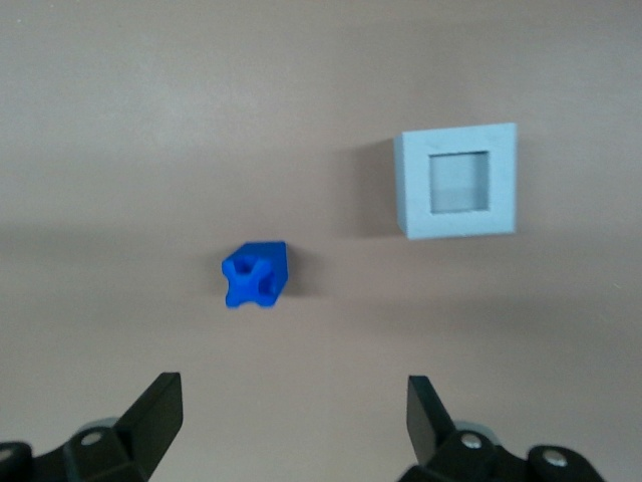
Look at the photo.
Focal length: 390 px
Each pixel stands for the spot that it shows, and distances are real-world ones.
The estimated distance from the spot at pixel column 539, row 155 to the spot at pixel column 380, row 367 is 11.1 inches.
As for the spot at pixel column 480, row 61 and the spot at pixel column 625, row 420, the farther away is the spot at pixel column 625, row 420.
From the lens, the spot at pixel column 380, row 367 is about 17.4 inches away.
